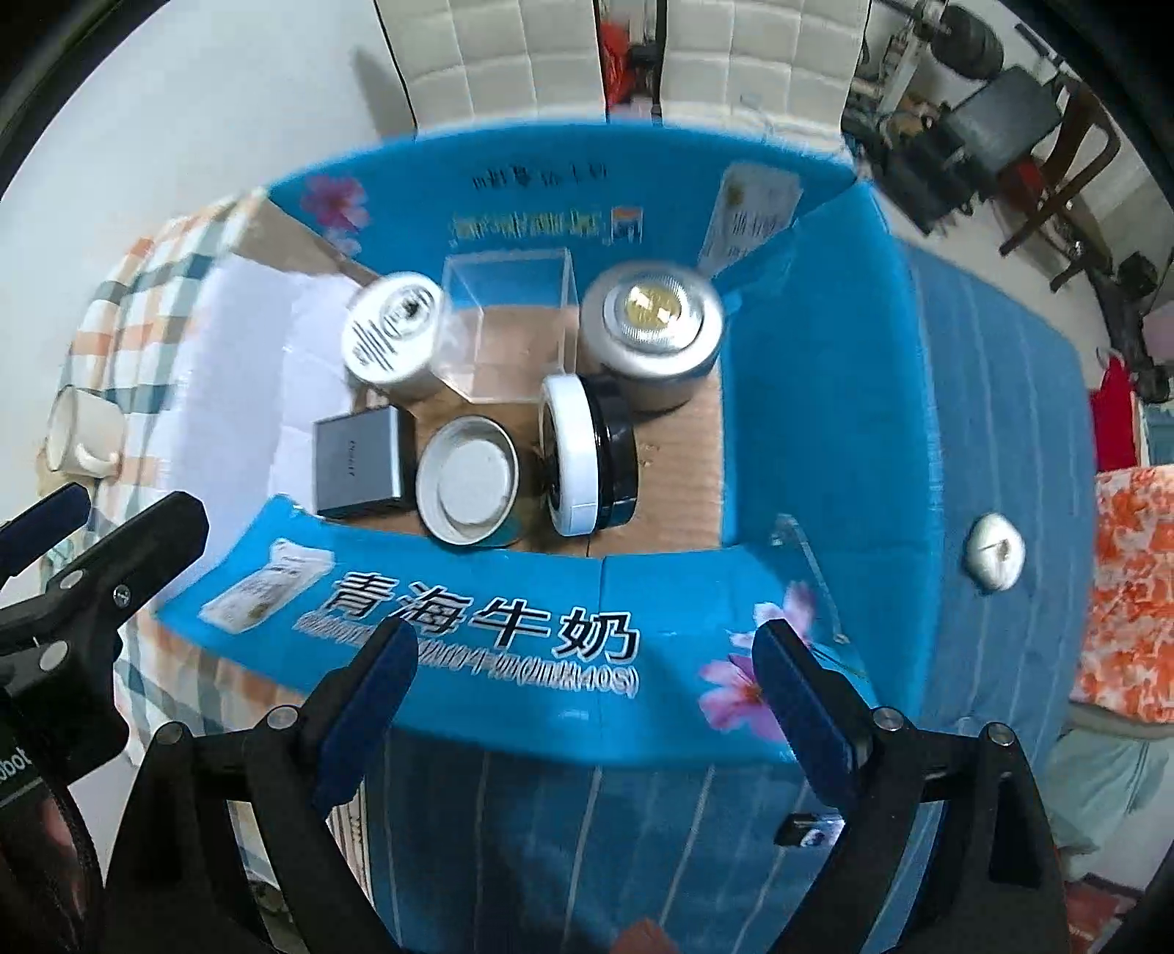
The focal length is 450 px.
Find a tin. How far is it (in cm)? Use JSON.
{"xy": [467, 489], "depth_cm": 19.4}
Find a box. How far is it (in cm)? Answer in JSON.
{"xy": [513, 616], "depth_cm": 17.5}
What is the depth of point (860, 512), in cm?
14.9
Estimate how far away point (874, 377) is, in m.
0.144
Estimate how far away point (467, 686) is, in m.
0.140
